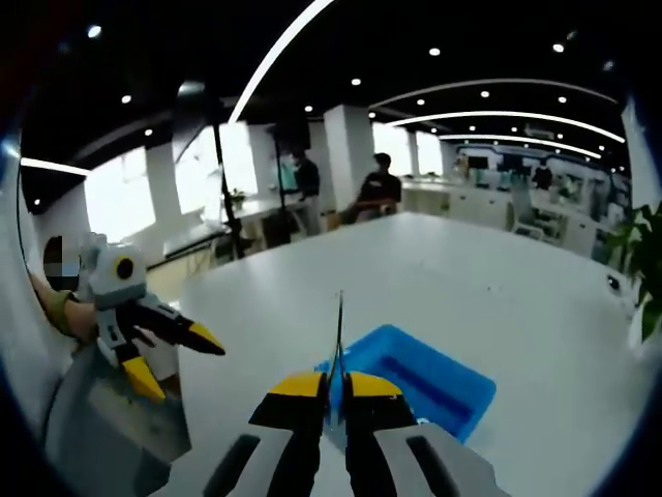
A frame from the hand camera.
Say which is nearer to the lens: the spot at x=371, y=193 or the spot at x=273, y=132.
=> the spot at x=273, y=132
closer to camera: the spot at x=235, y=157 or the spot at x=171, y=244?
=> the spot at x=171, y=244
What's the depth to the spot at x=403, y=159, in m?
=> 5.09 meters
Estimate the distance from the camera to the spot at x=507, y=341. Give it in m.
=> 0.25 meters
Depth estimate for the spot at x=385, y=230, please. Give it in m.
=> 0.88 meters
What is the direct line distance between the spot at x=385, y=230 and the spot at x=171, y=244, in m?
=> 0.89 meters
